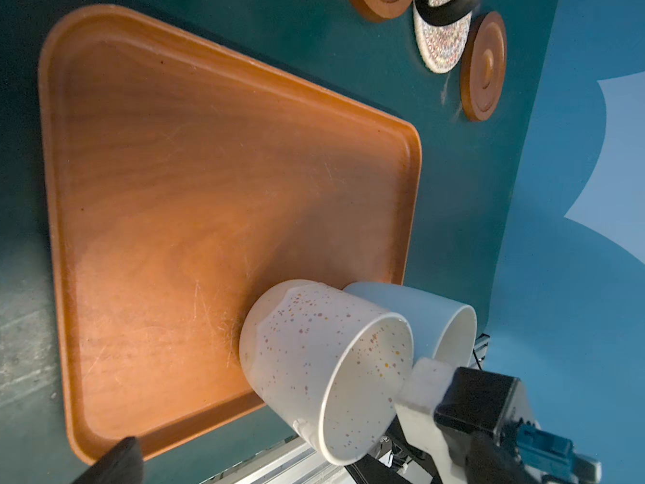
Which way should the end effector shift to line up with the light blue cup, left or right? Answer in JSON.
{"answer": "right"}
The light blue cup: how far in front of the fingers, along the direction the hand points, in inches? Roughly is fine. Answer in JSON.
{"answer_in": 5}
